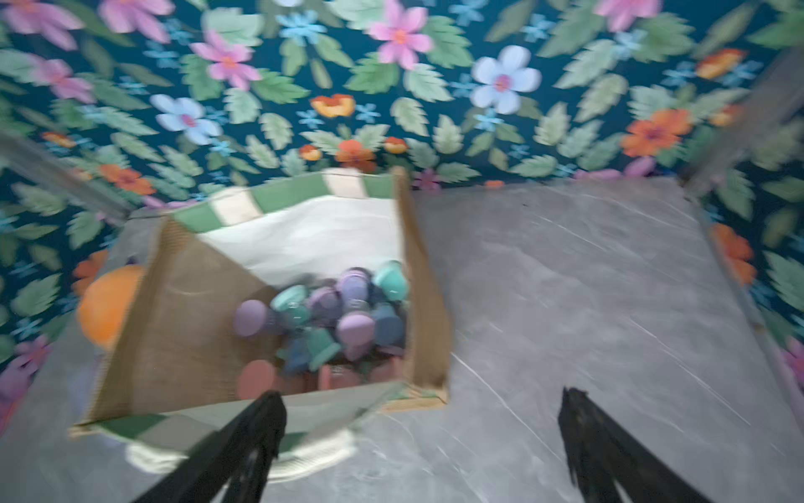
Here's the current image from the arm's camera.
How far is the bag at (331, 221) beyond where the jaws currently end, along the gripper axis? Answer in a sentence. I'd say 23.5 cm.
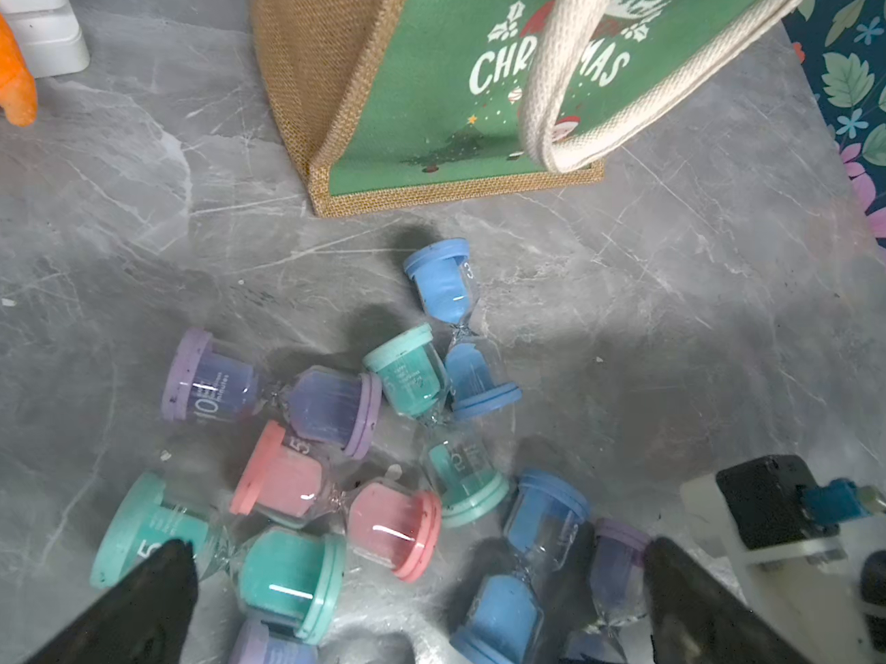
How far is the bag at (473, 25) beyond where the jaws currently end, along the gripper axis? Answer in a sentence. I'd say 16.5 cm.
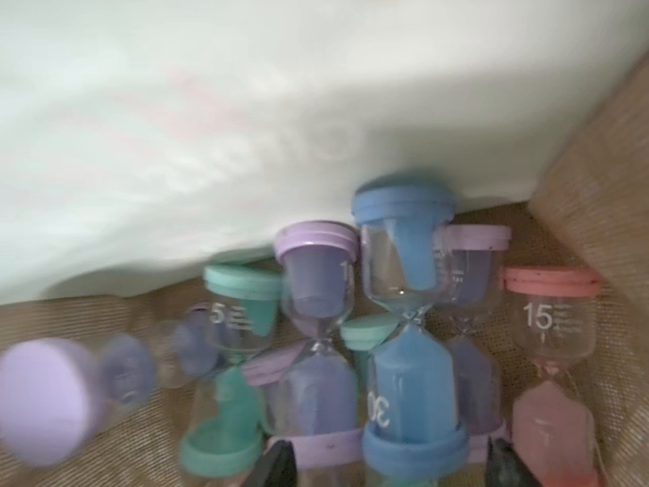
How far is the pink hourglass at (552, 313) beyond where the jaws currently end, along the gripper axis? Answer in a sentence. I'd say 6.2 cm.
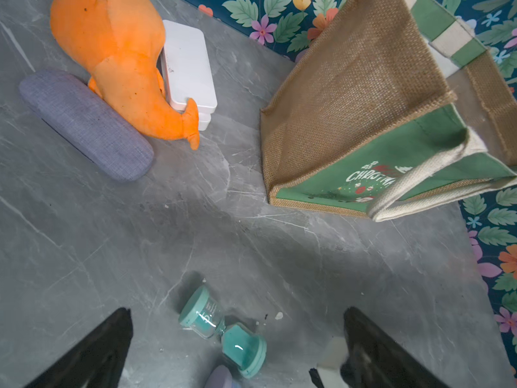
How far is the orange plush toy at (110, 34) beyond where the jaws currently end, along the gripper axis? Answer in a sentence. I'd say 23.3 cm.
